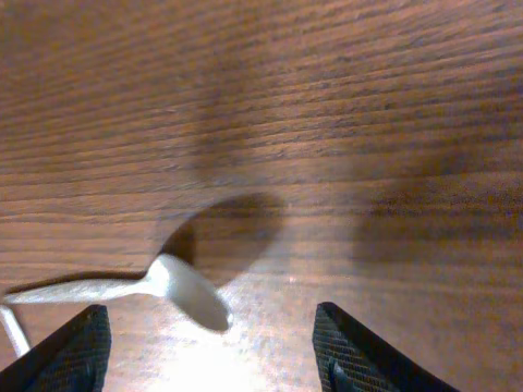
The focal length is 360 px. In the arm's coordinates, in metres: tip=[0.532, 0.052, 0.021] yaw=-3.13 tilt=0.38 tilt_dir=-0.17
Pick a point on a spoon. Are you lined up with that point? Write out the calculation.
Spoon: pixel (173, 282)
Going straight down, the gripper lands at: (241, 270)
Offset right in the picture ≈ -0.025 m
Offset up in the picture ≈ -0.012 m
Picture right, in the arm's axes = (cos(yaw), sin(yaw)) = (cos(-3.13), sin(-3.13)) = (-1.000, -0.012)
Picture up, in the arm's axes = (-sin(yaw), cos(yaw)) = (0.012, -1.000)
Move = offset right × picture right + offset up × picture up = -0.025 × (-1.000, -0.012) + (-0.012) × (0.012, -1.000) = (0.025, 0.012) m
Goal = tip + move = (0.532, 0.052) + (0.025, 0.012) = (0.557, 0.064) m
Length of the move = √(0.025² + 0.012²) = 0.028 m
Lined up (within 0.02 m)? 0.028 ≥ 0.02, so no
